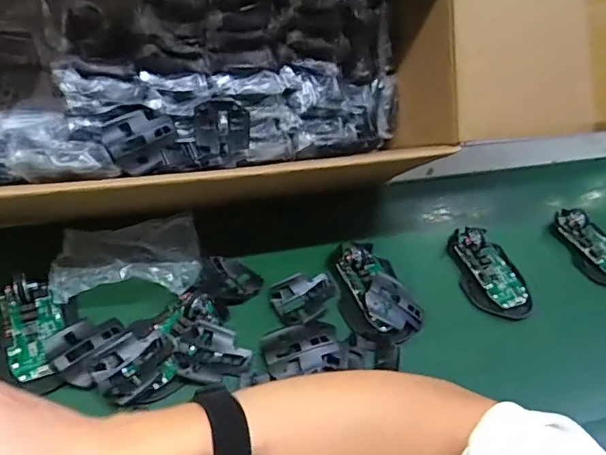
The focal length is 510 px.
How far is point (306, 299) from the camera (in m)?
0.501
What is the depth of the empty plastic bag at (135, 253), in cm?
48.2
